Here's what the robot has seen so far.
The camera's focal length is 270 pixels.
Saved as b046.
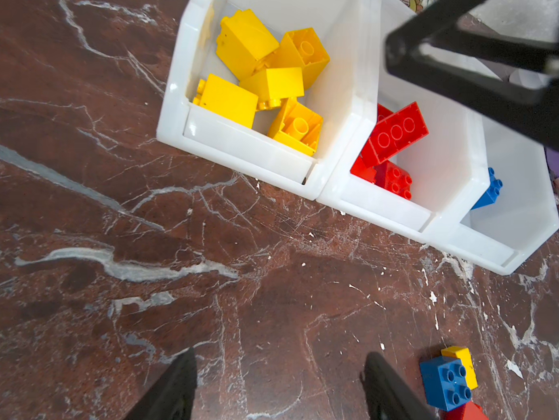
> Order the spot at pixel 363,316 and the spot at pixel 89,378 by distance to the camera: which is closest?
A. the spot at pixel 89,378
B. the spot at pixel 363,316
A
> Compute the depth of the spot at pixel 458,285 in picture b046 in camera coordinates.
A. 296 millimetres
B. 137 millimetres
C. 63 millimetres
A
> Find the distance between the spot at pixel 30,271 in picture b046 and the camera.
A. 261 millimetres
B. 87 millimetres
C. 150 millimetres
C
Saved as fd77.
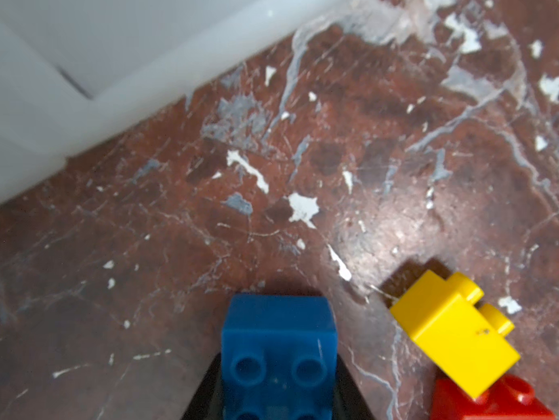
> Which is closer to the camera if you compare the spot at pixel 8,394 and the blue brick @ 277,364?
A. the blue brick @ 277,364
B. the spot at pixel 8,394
A
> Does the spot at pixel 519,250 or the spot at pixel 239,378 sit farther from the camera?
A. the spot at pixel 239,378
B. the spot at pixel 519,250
B
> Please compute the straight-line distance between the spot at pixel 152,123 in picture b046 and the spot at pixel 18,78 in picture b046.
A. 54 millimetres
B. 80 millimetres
B
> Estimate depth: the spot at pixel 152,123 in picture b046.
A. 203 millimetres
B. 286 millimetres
A
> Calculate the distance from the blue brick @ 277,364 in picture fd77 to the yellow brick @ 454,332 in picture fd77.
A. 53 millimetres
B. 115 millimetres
A
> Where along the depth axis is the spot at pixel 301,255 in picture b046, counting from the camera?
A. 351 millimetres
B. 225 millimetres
B
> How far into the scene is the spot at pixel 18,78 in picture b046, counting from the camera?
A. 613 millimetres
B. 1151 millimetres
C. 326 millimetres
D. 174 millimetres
D
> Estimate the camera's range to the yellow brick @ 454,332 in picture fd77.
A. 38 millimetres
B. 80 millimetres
B
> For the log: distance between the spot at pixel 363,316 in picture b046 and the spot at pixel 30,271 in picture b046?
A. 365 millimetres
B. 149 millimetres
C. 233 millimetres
C
